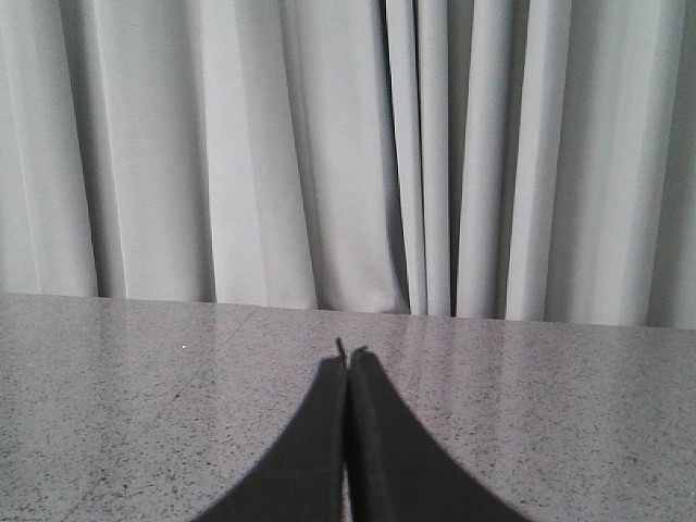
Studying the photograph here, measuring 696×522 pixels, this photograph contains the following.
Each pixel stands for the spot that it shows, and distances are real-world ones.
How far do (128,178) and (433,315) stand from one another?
0.407 metres

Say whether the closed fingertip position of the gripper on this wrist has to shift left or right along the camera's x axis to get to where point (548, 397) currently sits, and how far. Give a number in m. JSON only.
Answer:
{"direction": "right", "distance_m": 0.159}

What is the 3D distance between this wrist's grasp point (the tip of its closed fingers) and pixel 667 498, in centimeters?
29.4

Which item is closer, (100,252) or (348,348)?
(348,348)

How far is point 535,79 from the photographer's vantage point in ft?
1.898

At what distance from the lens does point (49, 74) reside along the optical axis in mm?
643

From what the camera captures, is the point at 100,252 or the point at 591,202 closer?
the point at 591,202

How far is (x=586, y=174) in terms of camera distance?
61.3cm

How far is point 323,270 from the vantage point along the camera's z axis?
0.687 meters

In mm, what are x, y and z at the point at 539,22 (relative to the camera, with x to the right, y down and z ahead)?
(197, -239, 564)

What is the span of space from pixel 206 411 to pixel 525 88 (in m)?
0.463

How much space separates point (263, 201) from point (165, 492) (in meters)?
0.380

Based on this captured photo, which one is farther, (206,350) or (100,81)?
(100,81)

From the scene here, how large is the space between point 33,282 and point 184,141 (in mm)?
288

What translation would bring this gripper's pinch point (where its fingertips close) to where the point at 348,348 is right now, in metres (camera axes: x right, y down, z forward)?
(-0.004, 0.067, 0.415)

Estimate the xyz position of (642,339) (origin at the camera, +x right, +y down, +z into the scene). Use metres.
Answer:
(0.305, 0.095, 0.565)

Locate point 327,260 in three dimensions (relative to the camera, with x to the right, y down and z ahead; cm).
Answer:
(-3.1, 1.4, 68.5)

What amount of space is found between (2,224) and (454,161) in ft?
1.996

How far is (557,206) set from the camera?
630mm

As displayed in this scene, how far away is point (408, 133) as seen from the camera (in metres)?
0.609

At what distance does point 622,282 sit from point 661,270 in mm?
60

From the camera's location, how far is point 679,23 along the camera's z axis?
1.795 feet

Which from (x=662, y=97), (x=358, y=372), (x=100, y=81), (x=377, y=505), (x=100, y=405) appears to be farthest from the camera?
(x=100, y=81)

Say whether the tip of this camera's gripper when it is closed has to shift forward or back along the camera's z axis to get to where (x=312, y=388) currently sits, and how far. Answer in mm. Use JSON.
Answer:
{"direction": "back", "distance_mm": 20}

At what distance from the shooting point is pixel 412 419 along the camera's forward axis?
0.282ft

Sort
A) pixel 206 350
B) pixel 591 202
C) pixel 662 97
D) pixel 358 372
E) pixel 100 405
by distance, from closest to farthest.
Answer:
pixel 358 372 < pixel 100 405 < pixel 206 350 < pixel 662 97 < pixel 591 202

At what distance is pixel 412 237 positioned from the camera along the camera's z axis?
0.631m
